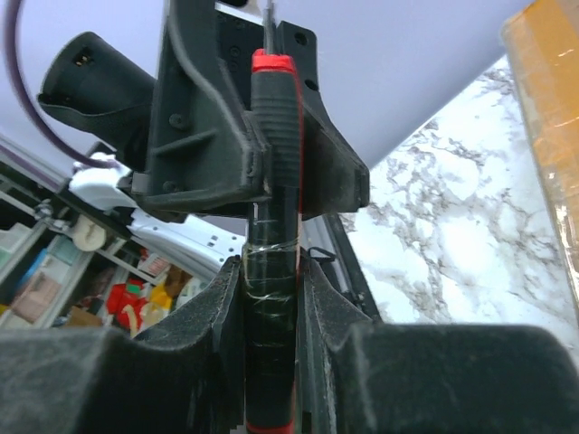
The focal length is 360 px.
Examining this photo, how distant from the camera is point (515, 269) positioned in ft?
1.22

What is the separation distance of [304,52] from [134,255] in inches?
106.18

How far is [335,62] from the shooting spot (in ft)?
2.05

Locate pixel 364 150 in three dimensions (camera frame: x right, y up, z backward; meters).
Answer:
(0.145, 0.140, -0.717)

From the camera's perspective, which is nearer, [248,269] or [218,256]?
[248,269]

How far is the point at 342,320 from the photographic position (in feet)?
0.27

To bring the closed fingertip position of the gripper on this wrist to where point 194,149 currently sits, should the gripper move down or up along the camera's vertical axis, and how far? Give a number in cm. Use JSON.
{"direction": "up", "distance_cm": 4.7}

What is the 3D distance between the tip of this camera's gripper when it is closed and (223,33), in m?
0.12

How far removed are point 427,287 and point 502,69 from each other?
396 millimetres

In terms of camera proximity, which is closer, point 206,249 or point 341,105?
point 206,249

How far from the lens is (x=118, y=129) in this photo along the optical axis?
0.735 feet

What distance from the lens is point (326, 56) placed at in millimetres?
616

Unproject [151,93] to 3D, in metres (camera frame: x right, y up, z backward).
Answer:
(-0.092, 0.082, -0.229)

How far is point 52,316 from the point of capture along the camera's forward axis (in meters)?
2.00

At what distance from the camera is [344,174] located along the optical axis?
11.0 cm

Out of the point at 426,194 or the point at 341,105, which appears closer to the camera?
the point at 426,194

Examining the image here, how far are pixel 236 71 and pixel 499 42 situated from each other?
2.154 feet

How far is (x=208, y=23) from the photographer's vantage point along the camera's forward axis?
14.9 cm

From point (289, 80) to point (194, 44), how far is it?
0.164 feet

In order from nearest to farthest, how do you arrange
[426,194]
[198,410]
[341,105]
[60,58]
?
1. [198,410]
2. [60,58]
3. [426,194]
4. [341,105]

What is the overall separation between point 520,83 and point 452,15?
369 mm

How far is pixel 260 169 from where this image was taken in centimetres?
9.6

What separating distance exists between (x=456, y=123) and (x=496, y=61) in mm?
135

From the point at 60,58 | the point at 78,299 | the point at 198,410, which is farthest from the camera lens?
the point at 78,299

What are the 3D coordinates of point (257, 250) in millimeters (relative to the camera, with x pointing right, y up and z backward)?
(-11, -10, -115)

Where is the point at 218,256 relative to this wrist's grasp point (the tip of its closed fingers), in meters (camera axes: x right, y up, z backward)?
(-0.091, -0.029, -0.317)

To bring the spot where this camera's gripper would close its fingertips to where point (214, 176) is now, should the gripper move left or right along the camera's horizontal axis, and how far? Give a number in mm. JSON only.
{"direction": "left", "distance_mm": 21}
